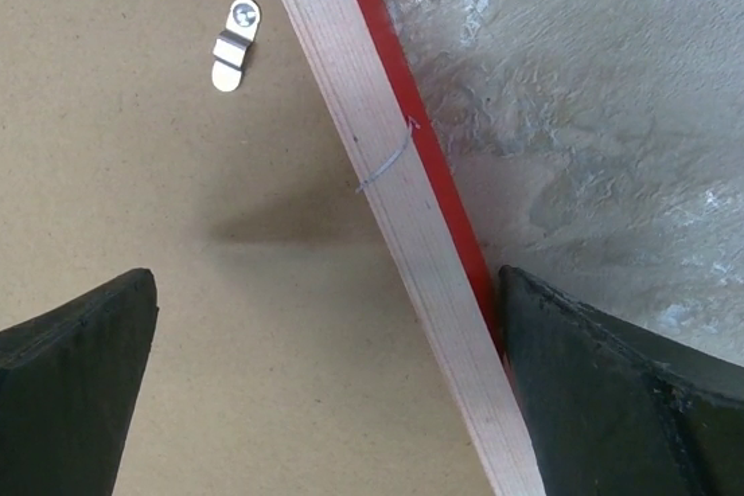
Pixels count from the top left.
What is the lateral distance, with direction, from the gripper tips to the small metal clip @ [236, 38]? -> Around 0.023 meters to the left.
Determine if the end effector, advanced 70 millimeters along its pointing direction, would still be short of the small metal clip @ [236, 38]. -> No
